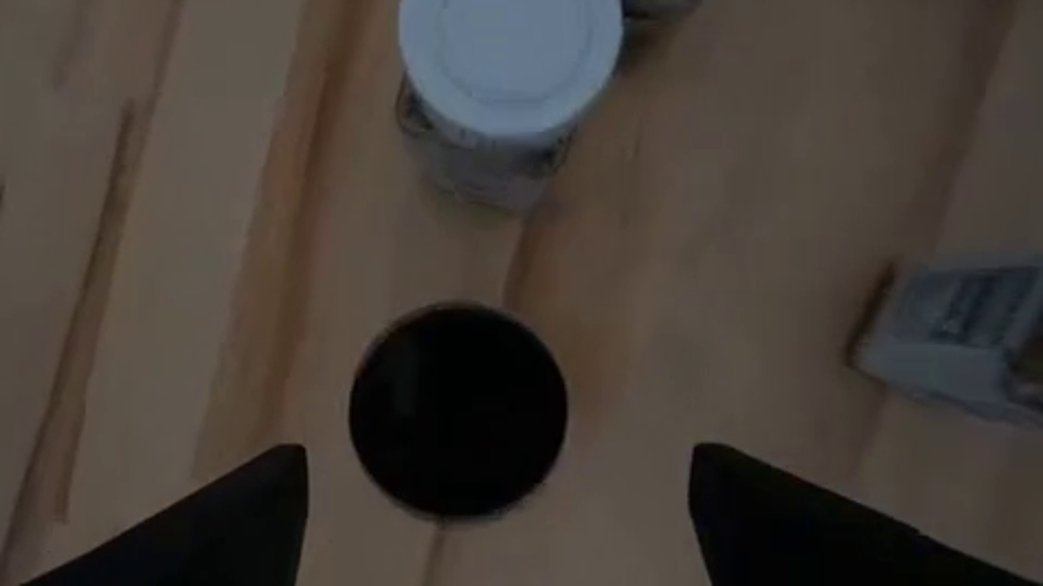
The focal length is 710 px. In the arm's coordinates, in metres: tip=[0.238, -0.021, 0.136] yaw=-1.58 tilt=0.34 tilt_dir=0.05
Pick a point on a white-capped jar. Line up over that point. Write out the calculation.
White-capped jar: pixel (508, 55)
Going straight down, the gripper lands at: (498, 455)
Error right in the image ~ 0.002 m
Error up in the image ~ 0.080 m
Image right, in the arm's axes = (cos(yaw), sin(yaw)) = (cos(-1.58), sin(-1.58)) = (-0.009, -1.000)
Image up, in the arm's axes = (-sin(yaw), cos(yaw)) = (1.000, -0.009)
Move = error right * image right + error up * image up = 0.002 * (-0.009, -1.000) + 0.080 * (1.000, -0.009) = (0.080, -0.003) m
Goal = tip + move = (0.238, -0.021) + (0.080, -0.003) = (0.318, -0.024) m
Length of the move = sqrt(0.080**2 + (-0.003)**2) = 0.080 m
Lined up before moving (within 0.02 m)? 0.080 >= 0.02, so no
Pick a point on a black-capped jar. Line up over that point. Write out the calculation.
Black-capped jar: pixel (457, 411)
Going straight down, the gripper lands at: (498, 455)
Error right in the image ~ -0.008 m
Error up in the image ~ 0.008 m
Image right, in the arm's axes = (cos(yaw), sin(yaw)) = (cos(-1.58), sin(-1.58)) = (-0.009, -1.000)
Image up, in the arm's axes = (-sin(yaw), cos(yaw)) = (1.000, -0.009)
Move = error right * image right + error up * image up = -0.008 * (-0.009, -1.000) + 0.008 * (1.000, -0.009) = (0.008, 0.008) m
Goal = tip + move = (0.238, -0.021) + (0.008, 0.008) = (0.246, -0.013) m
Length of the move = sqrt(0.008**2 + 0.008**2) = 0.011 m
Lined up before moving (within 0.02 m)? 0.011 < 0.02, so yes
